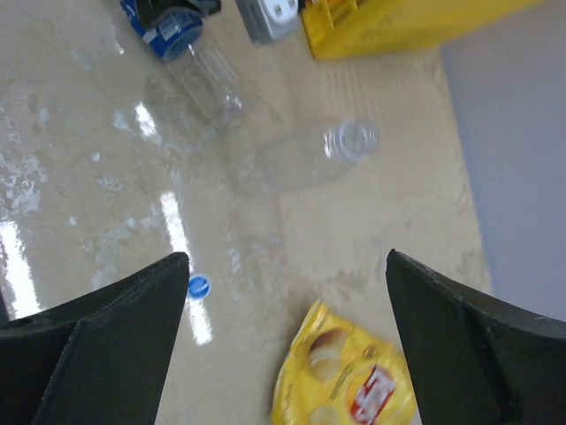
The spot at pixel (529, 336) is at a depth of 6.0 centimeters.
Of the spot at pixel (482, 328) and the spot at pixel (75, 42), the more remote from the camera is the spot at pixel (75, 42).
Looking at the spot at pixel (507, 65) and the spot at pixel (87, 320), the camera sits closer to the spot at pixel (87, 320).
Relative to the camera, the spot at pixel (28, 19) sits at a depth of 34.5 centimeters.
The range from the camera to the spot at pixel (241, 348) is 42.4 centimeters.
